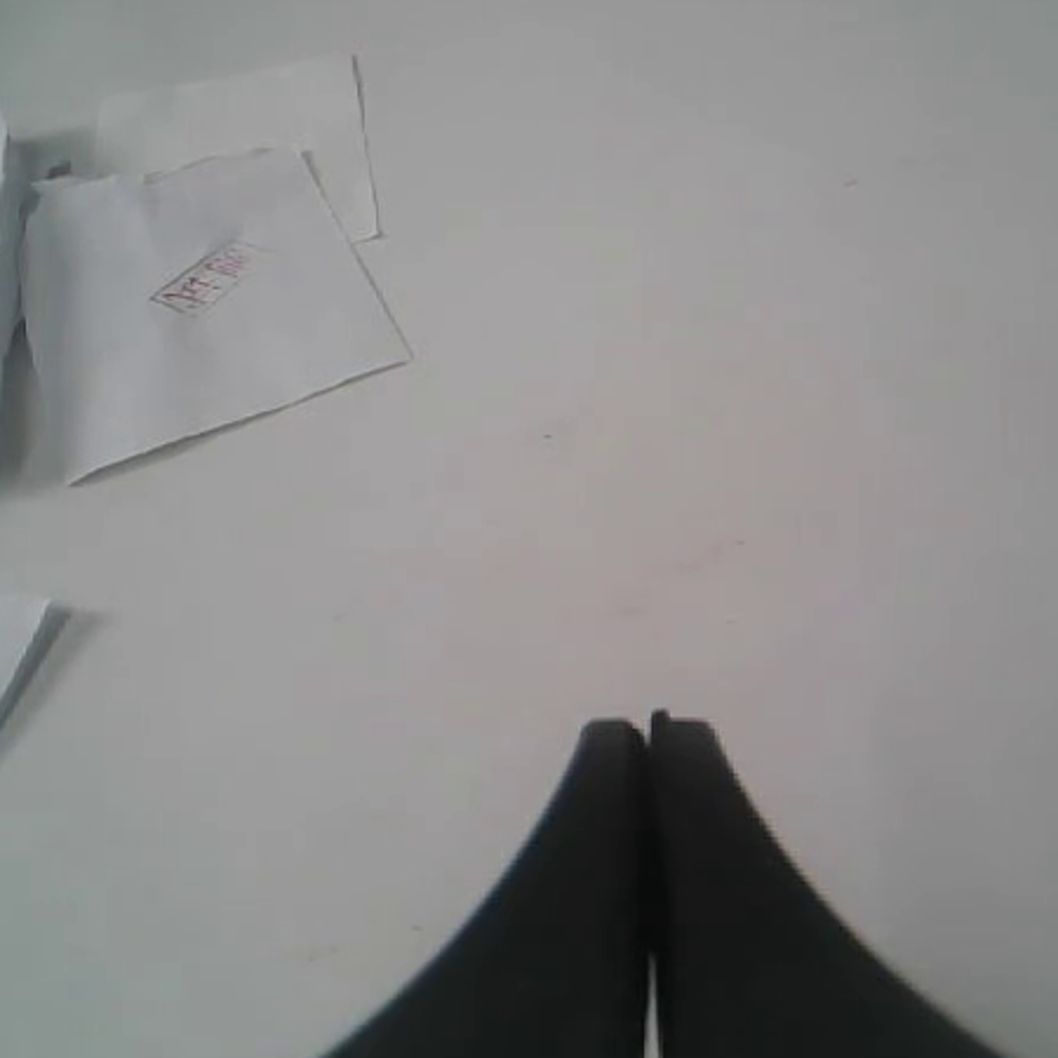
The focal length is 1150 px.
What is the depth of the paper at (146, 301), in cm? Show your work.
True size ~ 11.7 cm
Endpoints: (30, 343), (340, 233)
Size in the image = sqrt((340 - 30)**2 + (343 - 233)**2) = 329 px
Depth = focal length * true size / size in the image = 1150 * 11.7 / 329 = 40.9 cm
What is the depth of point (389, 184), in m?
0.473
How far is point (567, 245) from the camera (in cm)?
43.5
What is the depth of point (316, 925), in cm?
25.8
